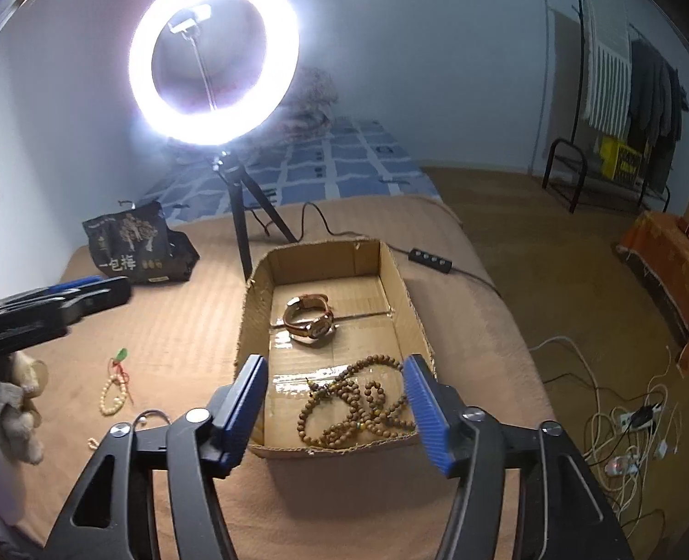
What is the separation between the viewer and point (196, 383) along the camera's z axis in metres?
0.289

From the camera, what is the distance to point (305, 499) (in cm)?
19.8

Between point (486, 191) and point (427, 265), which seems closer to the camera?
point (427, 265)

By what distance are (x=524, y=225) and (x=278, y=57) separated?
4.155 ft

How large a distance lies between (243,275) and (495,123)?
5.818 ft

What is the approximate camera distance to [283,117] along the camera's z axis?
96.1 cm

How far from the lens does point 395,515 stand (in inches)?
7.16

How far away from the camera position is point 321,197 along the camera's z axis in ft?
2.088

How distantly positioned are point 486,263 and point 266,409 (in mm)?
914

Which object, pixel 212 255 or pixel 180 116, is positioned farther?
pixel 212 255

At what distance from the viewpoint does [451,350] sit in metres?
0.312

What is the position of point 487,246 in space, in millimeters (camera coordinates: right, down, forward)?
(565, -134, 1005)

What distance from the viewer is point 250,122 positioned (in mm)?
303

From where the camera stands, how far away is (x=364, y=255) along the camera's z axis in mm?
386

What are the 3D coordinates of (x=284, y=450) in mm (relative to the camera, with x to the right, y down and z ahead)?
(-44, 127, 180)

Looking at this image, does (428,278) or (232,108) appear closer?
(232,108)

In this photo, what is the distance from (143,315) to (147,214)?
6.47 inches

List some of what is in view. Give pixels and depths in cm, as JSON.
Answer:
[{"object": "brown-strapped watch", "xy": [311, 320], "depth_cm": 34.4}, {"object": "cardboard box", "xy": [250, 316], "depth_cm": 29.9}]
